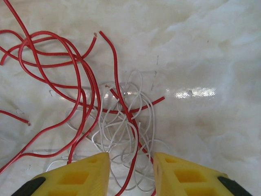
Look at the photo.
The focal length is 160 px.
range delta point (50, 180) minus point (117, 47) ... -113 mm.
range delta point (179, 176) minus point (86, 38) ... -107 mm.
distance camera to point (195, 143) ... 169 mm.
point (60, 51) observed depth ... 183 mm.
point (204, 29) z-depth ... 162 mm.
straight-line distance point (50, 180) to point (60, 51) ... 158 mm.
